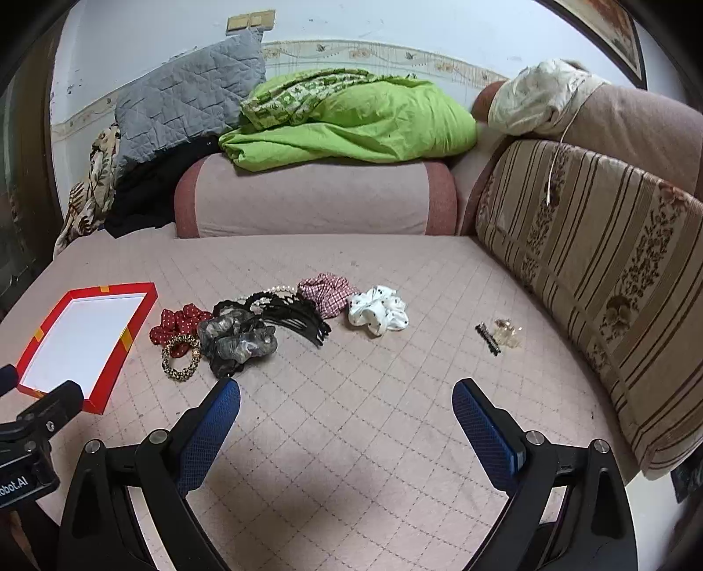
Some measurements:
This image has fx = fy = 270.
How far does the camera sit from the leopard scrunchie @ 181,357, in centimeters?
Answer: 31.0 cm
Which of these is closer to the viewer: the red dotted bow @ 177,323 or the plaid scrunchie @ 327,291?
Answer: the red dotted bow
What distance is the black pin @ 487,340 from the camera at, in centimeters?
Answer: 36.2 cm
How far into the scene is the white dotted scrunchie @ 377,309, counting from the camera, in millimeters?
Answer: 341 mm
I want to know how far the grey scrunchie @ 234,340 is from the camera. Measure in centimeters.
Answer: 27.8 cm
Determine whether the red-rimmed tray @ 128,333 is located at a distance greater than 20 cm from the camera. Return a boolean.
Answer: true
